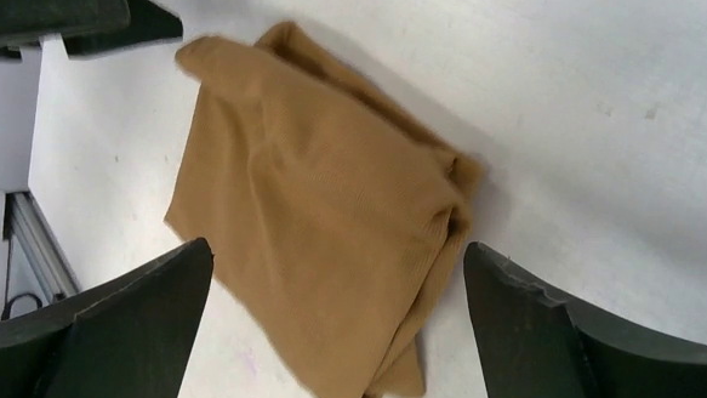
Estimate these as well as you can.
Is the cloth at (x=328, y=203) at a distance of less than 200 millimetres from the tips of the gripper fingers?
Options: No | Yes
Yes
